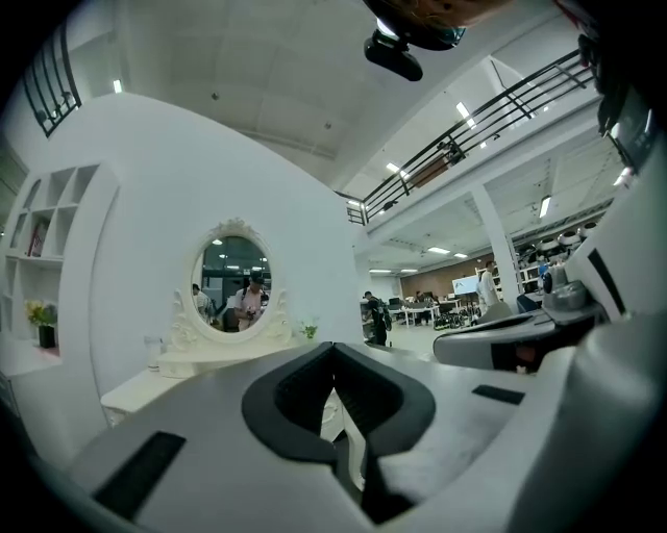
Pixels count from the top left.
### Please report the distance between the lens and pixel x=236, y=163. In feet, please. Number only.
3.1

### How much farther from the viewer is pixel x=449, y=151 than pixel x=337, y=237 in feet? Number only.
2.8

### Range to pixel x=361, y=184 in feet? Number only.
17.2

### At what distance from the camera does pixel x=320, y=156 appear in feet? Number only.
15.1

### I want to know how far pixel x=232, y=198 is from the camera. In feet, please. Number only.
2.9

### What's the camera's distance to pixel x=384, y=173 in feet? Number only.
16.1

